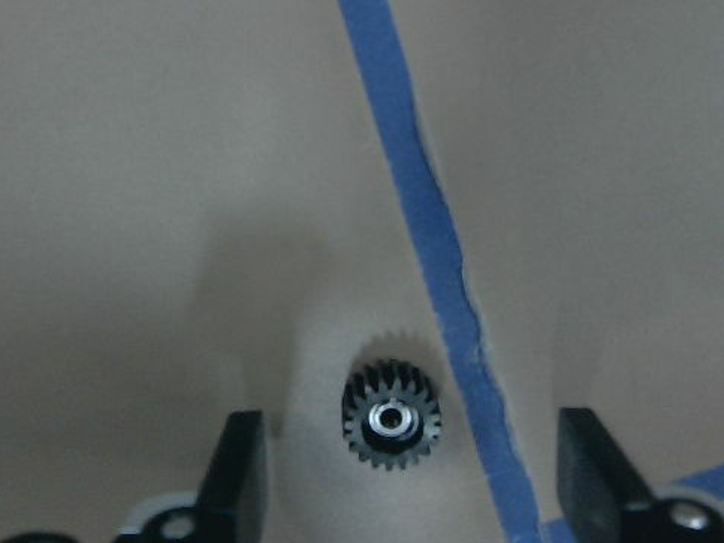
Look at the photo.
Query: Find the true width of the small dark bearing gear. I need it in m. Round it. Answer in JSON.
Result: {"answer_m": 0.02}
